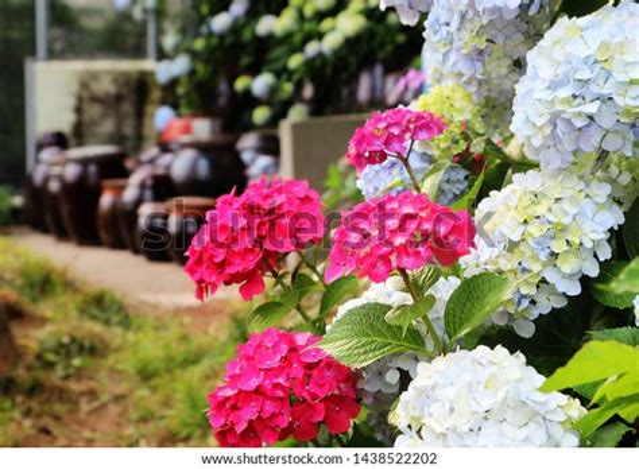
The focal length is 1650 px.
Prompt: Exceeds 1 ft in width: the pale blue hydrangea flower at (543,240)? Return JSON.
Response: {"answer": false}

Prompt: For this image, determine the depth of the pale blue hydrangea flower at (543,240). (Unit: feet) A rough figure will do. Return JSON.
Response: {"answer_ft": 6}

